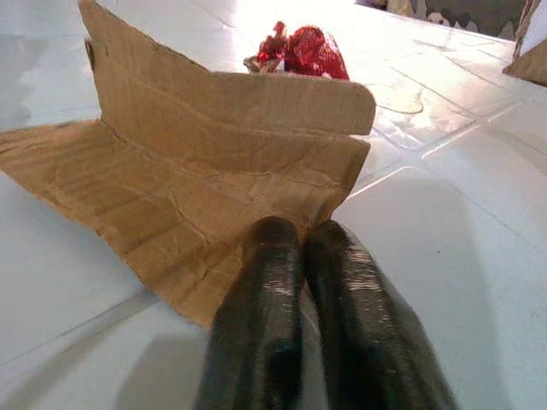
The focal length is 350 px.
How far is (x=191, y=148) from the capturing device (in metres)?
0.134

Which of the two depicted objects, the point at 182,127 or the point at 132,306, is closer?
the point at 132,306

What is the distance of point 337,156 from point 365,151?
0.42 inches

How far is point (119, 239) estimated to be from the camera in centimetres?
10.6

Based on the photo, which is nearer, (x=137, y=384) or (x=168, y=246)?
(x=137, y=384)

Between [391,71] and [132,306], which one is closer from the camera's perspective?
[132,306]

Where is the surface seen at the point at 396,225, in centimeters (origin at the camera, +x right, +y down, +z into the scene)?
(4.8, 0.8, 13.7)

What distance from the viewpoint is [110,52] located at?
5.10 inches

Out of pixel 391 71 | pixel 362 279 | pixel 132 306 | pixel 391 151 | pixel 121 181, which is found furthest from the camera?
pixel 391 71

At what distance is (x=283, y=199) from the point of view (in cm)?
12.1

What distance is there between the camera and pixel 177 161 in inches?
5.37

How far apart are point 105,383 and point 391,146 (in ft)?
0.596

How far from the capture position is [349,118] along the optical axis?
119 millimetres

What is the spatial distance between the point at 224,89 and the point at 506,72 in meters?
0.394

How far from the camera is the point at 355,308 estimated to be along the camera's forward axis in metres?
0.063

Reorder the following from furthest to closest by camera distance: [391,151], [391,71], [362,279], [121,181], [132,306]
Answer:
[391,71], [391,151], [121,181], [132,306], [362,279]

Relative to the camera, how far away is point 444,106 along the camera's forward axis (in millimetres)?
276

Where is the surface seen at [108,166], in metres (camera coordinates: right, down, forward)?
(-0.063, -0.014, 0.131)

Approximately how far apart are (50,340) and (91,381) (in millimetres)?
17

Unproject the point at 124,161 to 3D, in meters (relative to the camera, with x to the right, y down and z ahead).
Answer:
(-0.059, -0.017, 0.135)

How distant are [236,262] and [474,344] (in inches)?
2.87

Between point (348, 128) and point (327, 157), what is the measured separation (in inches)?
0.49

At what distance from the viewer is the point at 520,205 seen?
0.561 ft
